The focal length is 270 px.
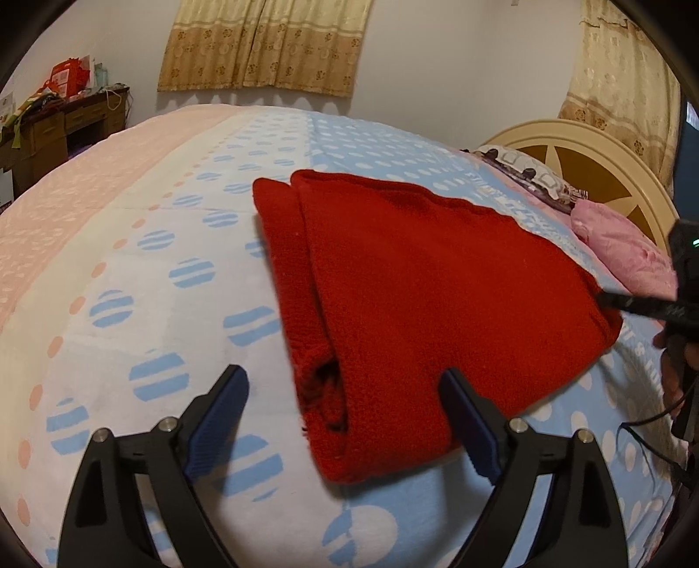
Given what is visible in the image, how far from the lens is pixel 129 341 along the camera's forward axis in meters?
0.095

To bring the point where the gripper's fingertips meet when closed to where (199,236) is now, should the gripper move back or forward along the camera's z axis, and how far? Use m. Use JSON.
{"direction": "forward", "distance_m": 0.033}

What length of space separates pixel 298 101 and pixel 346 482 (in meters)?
1.850

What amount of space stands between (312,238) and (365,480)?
0.119 meters

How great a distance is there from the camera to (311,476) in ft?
0.266

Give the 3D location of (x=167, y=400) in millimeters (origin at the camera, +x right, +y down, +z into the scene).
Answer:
(-70, 41, 83)

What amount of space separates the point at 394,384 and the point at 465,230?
0.201m

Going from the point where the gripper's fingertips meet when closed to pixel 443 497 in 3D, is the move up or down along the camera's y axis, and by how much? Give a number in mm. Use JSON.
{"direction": "down", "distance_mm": 50}

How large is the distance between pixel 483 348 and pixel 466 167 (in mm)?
693

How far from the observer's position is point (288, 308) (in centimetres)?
11.8

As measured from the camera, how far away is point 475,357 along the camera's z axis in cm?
11.5

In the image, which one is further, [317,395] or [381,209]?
[381,209]

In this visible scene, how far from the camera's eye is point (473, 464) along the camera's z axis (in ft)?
0.227

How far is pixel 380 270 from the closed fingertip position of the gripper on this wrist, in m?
0.053

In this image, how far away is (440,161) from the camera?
56.5 centimetres

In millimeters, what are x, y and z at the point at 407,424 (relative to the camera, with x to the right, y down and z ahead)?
(23, 45, 85)

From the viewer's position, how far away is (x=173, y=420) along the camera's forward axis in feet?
0.211

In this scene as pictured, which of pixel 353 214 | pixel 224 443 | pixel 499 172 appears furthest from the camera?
pixel 499 172

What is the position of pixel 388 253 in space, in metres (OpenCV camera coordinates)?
(0.026, -0.025, 0.150)

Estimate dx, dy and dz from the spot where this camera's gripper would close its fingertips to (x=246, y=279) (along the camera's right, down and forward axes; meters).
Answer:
(-0.055, -0.045, 0.014)

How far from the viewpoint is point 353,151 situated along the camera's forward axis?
416 millimetres

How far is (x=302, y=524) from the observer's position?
0.067 metres

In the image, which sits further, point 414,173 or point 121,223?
point 414,173

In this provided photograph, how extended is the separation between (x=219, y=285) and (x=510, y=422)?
0.488 feet

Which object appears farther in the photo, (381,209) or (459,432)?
(381,209)

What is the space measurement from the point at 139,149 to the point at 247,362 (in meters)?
0.410

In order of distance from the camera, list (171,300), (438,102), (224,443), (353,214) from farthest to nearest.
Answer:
(438,102), (353,214), (171,300), (224,443)
